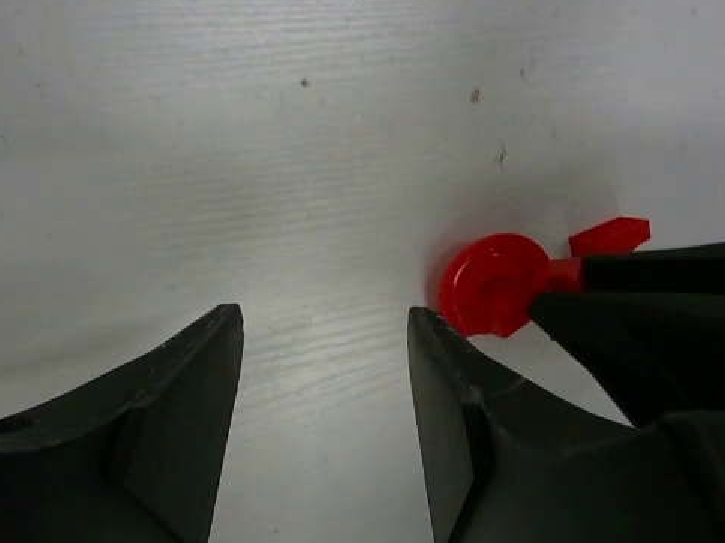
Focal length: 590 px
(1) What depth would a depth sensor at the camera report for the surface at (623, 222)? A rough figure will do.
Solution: About 262 mm from the camera.
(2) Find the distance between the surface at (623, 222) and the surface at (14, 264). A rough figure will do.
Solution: About 239 mm apart.
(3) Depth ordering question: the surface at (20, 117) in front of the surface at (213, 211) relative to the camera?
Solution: yep
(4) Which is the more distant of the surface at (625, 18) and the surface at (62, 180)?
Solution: That's the surface at (625, 18).
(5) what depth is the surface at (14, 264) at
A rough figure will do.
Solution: It's about 170 mm away.
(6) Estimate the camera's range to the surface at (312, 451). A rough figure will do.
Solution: Close to 223 mm.
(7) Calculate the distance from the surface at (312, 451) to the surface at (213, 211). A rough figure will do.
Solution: Close to 98 mm.
